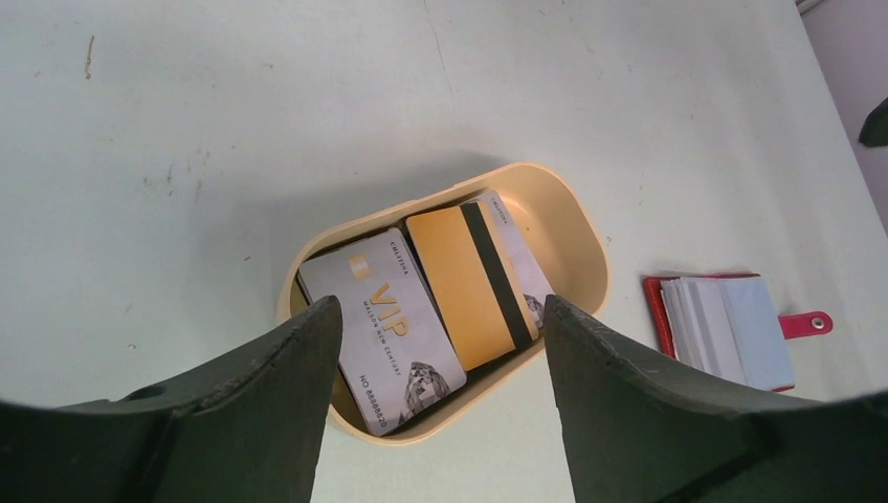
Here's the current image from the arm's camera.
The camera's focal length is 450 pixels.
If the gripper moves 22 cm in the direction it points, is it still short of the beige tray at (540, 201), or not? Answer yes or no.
No

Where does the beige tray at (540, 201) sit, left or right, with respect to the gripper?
Right

